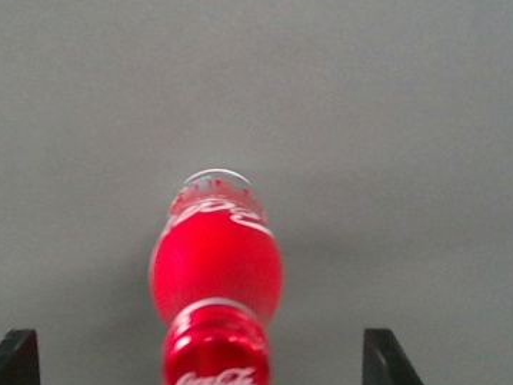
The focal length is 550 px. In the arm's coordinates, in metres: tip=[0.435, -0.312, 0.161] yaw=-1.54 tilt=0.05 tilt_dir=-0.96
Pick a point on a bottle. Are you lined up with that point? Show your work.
Bottle: at (215, 266)
Going straight down, the gripper lands at: (194, 339)
Error right in the image ≈ 0.006 m
Error up in the image ≈ 0.013 m
Image right, in the arm's axes = (cos(yaw), sin(yaw)) = (cos(-1.54), sin(-1.54)) = (0.031, -1.000)
Image up, in the arm's axes = (-sin(yaw), cos(yaw)) = (1.000, 0.031)
Move = error right * image right + error up * image up = 0.006 * (0.031, -1.000) + 0.013 * (1.000, 0.031) = (0.013, -0.006) m
New position = tip + move = (0.435, -0.312) + (0.013, -0.006) = (0.448, -0.318) m
Distance to move = sqrt(0.013^2 + (-0.006)^2) = 0.014 m
Lined up (within 0.02 m)? 0.014 < 0.02, so yes
